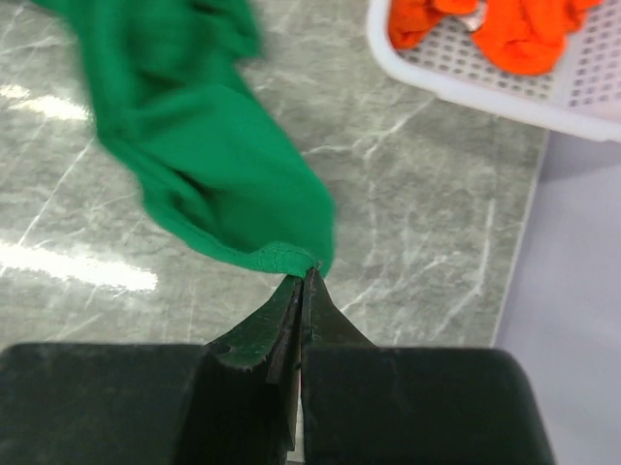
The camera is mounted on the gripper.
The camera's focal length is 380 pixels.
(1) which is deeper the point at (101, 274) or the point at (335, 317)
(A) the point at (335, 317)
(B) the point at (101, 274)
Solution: (B)
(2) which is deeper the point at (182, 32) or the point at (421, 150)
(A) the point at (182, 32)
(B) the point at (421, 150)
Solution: (B)
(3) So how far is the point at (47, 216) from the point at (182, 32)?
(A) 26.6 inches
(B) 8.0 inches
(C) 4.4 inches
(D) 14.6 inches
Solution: (B)
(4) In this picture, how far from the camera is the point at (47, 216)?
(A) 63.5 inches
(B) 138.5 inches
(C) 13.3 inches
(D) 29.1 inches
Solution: (C)
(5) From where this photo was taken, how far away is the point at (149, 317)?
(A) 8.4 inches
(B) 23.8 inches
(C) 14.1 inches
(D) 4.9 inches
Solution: (C)
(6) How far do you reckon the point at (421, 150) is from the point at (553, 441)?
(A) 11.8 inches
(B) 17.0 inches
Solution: (A)
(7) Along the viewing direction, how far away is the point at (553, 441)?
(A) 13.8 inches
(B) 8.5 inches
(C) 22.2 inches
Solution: (A)
